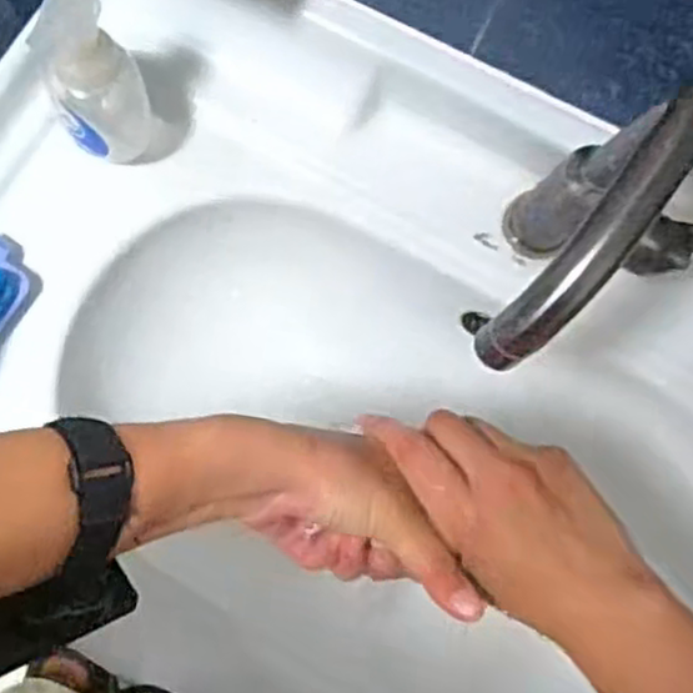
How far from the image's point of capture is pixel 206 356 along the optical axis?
2.372ft

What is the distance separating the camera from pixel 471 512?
42.0 cm

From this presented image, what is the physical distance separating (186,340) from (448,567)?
351 mm

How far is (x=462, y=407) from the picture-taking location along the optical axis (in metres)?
0.751

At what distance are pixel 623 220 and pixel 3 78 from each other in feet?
1.436

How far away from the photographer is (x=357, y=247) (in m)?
0.703

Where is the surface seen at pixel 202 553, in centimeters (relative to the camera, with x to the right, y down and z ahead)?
(-9.6, 13.6, 58.7)

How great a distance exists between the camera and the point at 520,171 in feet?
2.080

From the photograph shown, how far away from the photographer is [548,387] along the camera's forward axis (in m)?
0.726

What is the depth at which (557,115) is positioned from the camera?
0.609 m

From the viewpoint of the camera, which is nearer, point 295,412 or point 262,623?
point 262,623

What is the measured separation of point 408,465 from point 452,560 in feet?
0.151

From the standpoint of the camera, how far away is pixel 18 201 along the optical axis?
24.28 inches

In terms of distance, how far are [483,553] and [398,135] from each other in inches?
13.31

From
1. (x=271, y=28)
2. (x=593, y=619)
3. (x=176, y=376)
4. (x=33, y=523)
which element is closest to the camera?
(x=33, y=523)

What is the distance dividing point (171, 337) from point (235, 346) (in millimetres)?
56

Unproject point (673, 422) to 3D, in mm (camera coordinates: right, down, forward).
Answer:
(235, 53, 692)

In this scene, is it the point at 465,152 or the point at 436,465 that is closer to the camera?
the point at 436,465

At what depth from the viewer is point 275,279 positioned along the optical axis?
28.04 inches

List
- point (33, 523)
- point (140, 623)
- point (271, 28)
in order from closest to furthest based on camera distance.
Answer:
point (33, 523) → point (140, 623) → point (271, 28)

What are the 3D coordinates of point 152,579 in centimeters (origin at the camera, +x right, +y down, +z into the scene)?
(-12.6, 15.0, 57.1)

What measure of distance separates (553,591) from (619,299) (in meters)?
0.320

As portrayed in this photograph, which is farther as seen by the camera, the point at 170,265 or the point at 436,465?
the point at 170,265
